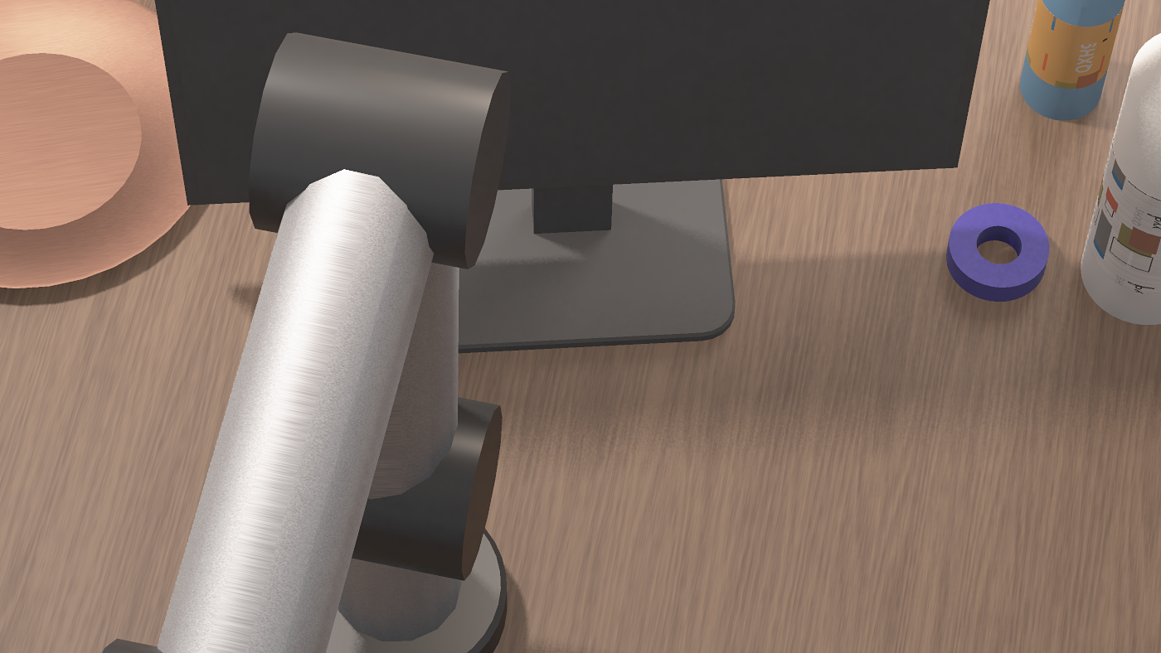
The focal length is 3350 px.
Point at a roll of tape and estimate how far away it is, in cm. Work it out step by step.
Position in the image: (988, 273)
Endpoints: (949, 241), (1046, 263)
Apparent size = √((1046 - 949)² + (263 - 241)²) = 99 px
Real size ≈ 7.0 cm
Depth = focal length × real size / apparent size = 3350 × 7.0 / 99 = 236.9 cm
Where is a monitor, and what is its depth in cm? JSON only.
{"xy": [612, 132], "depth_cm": 225.2}
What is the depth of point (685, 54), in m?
2.181
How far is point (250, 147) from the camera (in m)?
2.239
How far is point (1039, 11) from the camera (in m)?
2.365
